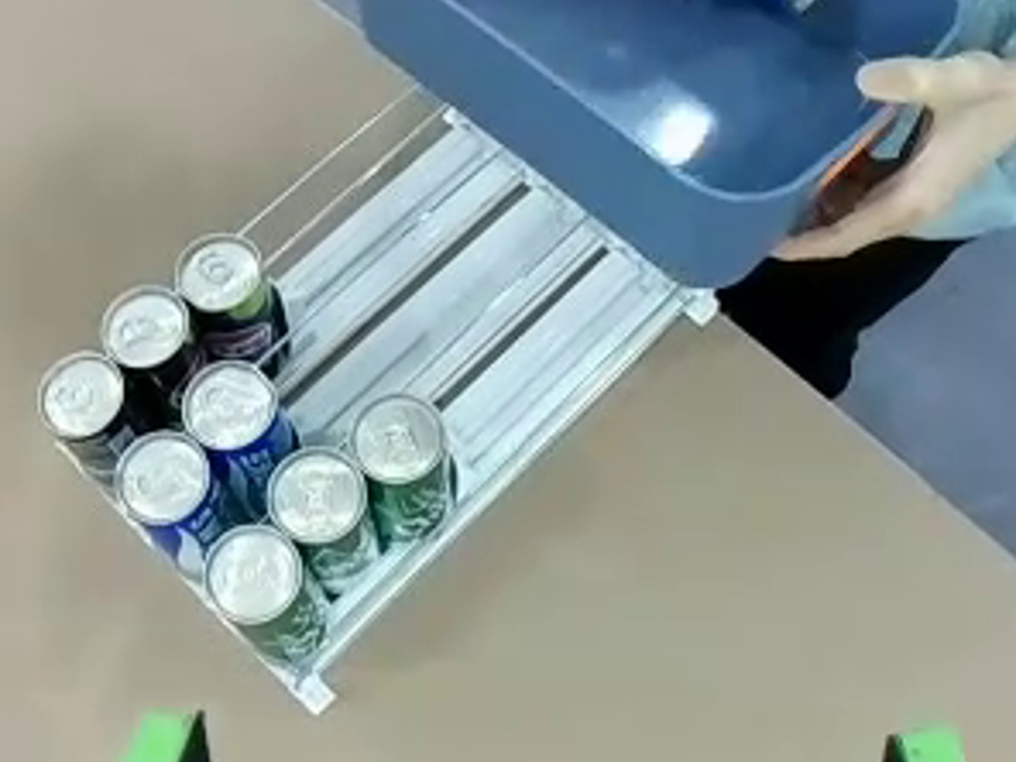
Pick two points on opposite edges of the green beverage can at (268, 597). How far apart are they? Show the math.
Actual span ~ 4.8 cm
Opposite edges: (226, 621), (307, 577)
Span in the image = sqrt((307 - 226)**2 + (621 - 577)**2) = 92 px
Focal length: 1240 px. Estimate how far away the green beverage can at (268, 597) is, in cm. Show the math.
Depth = focal length * actual span / span in the image = 1240 * 4.8 / 92 = 64.7 cm
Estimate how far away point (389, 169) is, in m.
0.869
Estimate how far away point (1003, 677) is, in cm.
74.2
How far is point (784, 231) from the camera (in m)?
0.576
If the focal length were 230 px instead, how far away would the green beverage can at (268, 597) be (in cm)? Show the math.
Depth = focal length * actual span / span in the image = 230 * 4.8 / 92 = 12.0 cm
